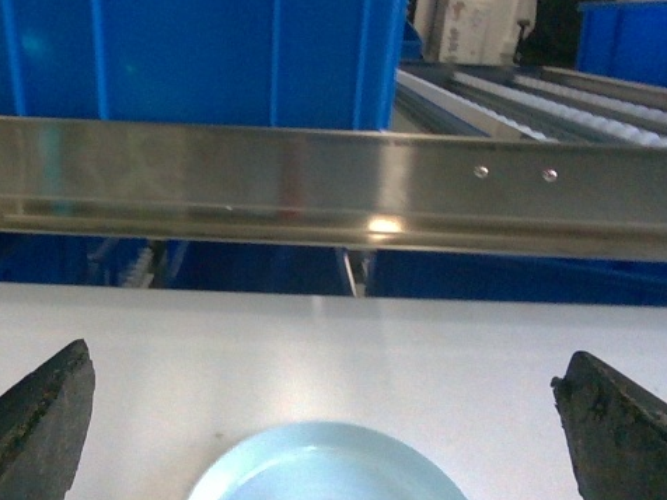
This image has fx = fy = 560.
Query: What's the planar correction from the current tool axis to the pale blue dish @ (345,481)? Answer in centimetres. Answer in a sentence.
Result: Getting the TCP in line with the pale blue dish @ (345,481) takes 3.4 centimetres right and 25.8 centimetres down.
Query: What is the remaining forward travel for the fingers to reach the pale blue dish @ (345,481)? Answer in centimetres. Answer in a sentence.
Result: Along the tool axis, the pale blue dish @ (345,481) sits beyond the tool tip by 16.2 centimetres.
